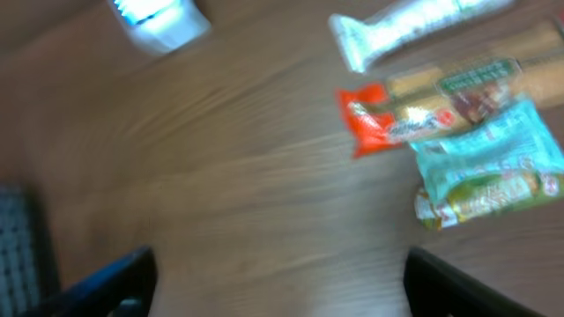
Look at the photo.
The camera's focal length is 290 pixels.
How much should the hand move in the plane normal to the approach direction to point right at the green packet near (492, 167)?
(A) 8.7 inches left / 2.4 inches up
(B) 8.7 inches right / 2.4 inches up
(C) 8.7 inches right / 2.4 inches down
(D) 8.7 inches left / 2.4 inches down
C
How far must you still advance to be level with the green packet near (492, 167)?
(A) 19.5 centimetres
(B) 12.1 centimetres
A
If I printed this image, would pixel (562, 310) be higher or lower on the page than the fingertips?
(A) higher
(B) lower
B
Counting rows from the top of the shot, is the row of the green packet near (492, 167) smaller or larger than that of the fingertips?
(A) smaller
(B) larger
A
